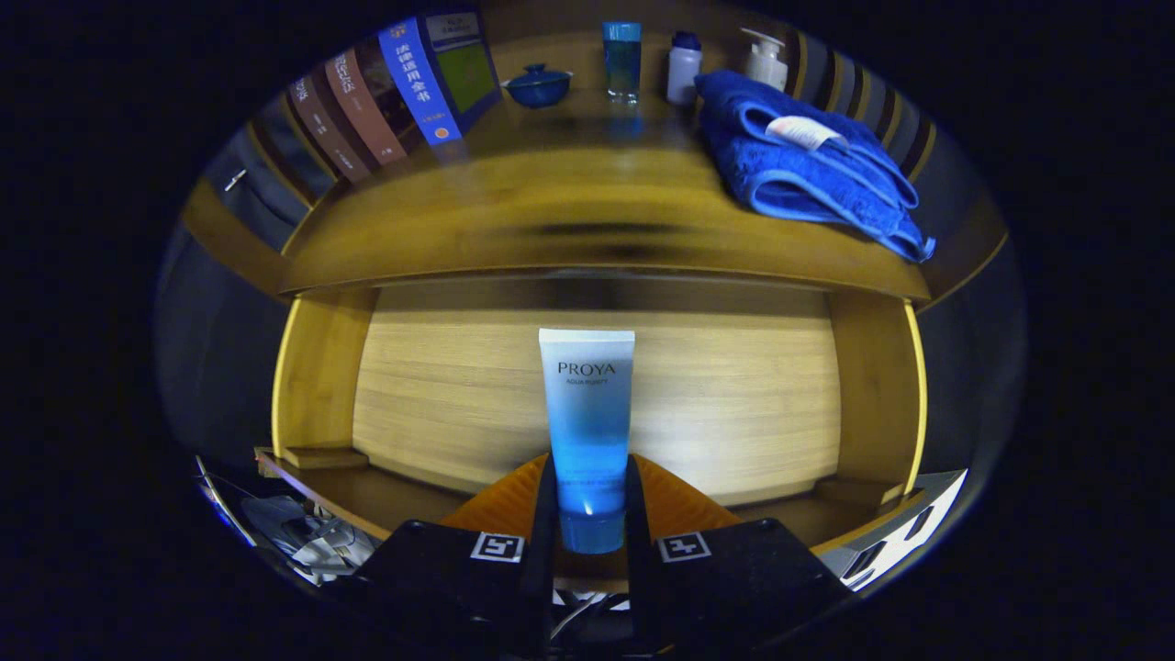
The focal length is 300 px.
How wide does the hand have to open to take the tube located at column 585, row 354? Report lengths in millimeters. 33 millimeters
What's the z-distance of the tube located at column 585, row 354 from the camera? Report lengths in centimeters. 11.1 centimeters
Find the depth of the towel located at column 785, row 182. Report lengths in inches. 4.3 inches
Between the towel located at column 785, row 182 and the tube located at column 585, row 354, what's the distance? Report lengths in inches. 5.6 inches
